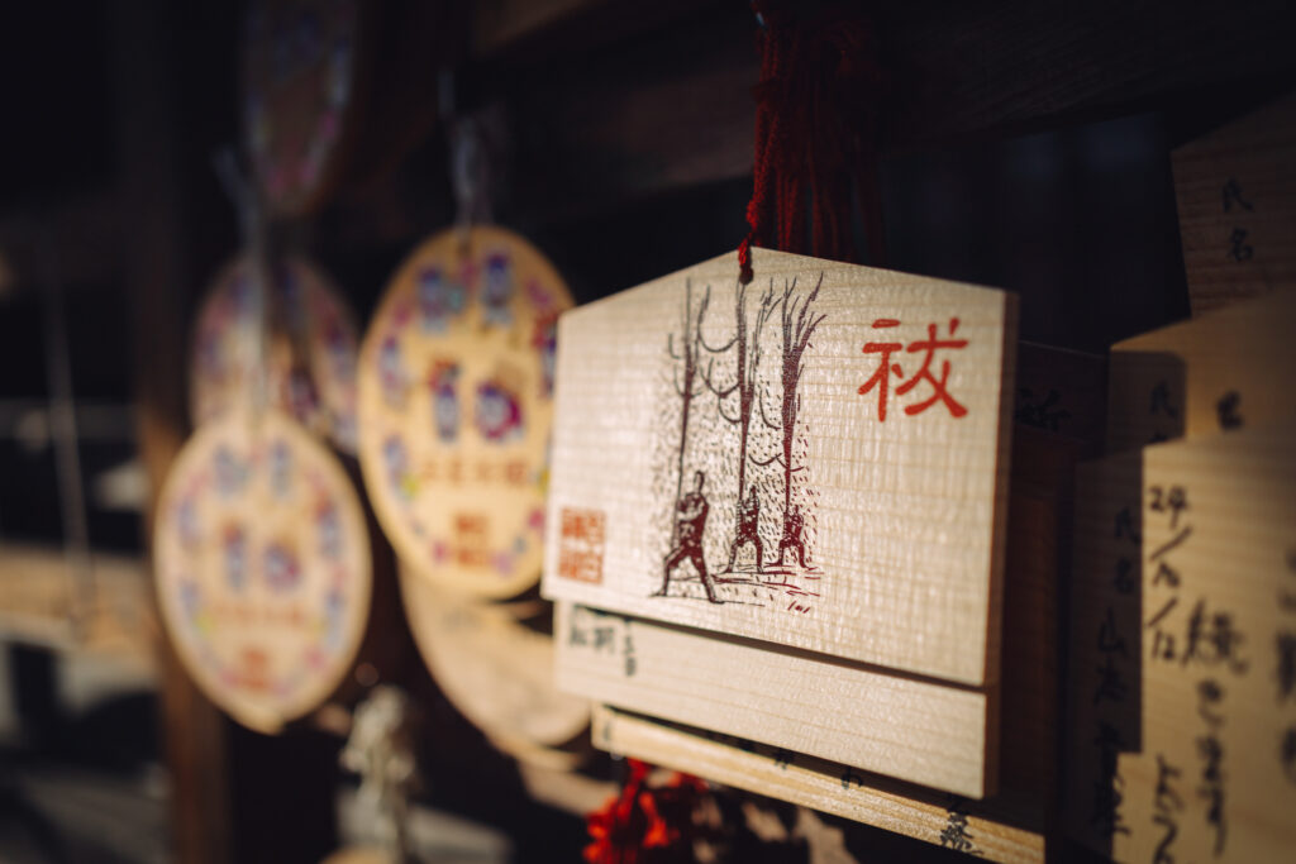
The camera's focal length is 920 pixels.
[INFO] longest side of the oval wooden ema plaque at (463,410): 13.0 cm
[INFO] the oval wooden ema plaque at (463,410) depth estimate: 33.3 cm
